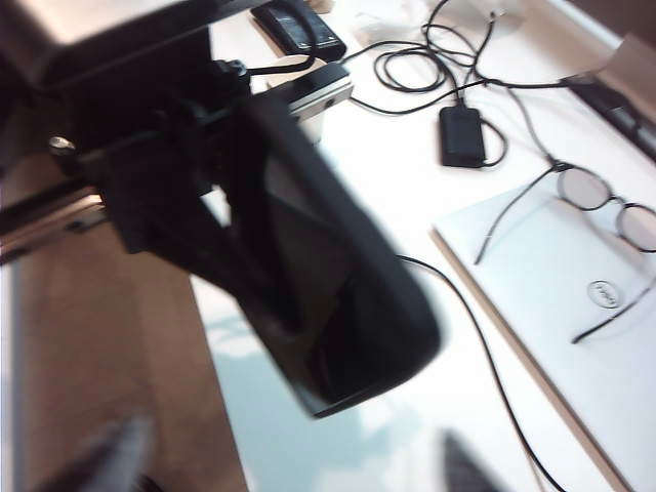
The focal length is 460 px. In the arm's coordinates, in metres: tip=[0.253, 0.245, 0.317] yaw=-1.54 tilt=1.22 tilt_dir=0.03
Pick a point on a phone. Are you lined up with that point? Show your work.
Phone: at (339, 308)
Spot straight below the gripper: below the image
Gap right in the image ≈ 0.010 m
Gap up in the image ≈ 0.040 m
Image right, in the arm's axes = (cos(yaw), sin(yaw)) = (cos(-1.54), sin(-1.54)) = (0.031, -1.000)
Image up, in the arm's axes = (-sin(yaw), cos(yaw)) = (1.000, 0.031)
Move = gap right × image right + gap up × image up = 0.010 × (0.031, -1.000) + 0.040 × (1.000, 0.031) = (0.040, -0.009) m
Goal = tip + move = (0.253, 0.245) + (0.040, -0.009) = (0.293, 0.236) m
Distance to move = √(0.040² + (-0.009)²) = 0.041 m
Lined up (within 0.02 m)? 0.041 ≥ 0.02, so no
